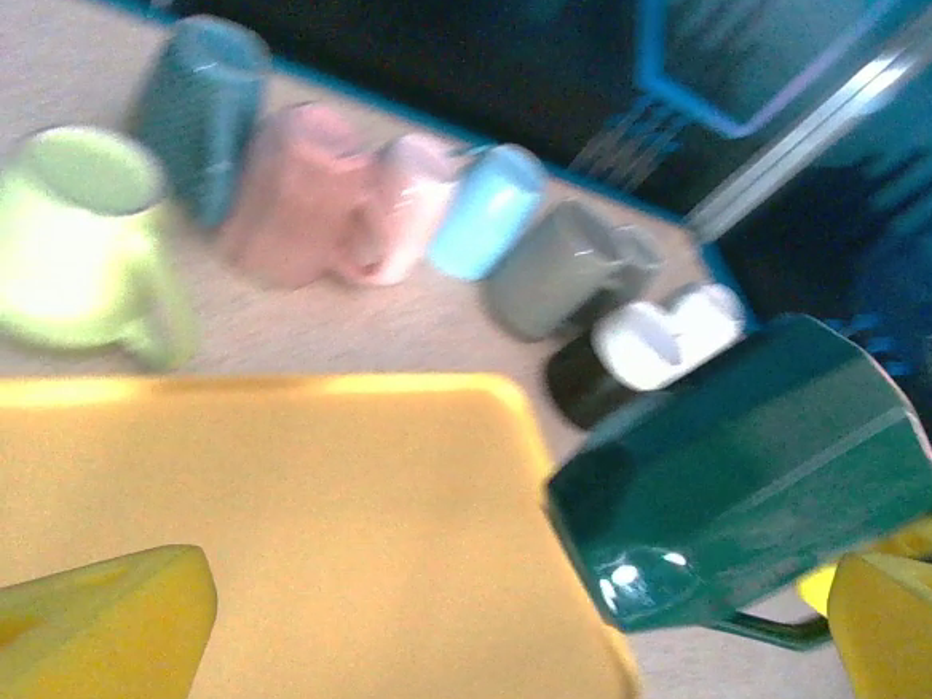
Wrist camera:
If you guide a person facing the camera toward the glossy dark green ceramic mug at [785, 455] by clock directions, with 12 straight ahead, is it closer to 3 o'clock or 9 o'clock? 9 o'clock
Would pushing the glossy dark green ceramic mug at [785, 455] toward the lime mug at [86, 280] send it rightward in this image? no
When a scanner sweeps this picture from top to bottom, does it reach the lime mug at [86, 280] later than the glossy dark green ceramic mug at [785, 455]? no
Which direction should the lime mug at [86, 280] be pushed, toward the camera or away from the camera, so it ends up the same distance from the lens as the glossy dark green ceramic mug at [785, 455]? toward the camera
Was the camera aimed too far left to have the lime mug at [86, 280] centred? no
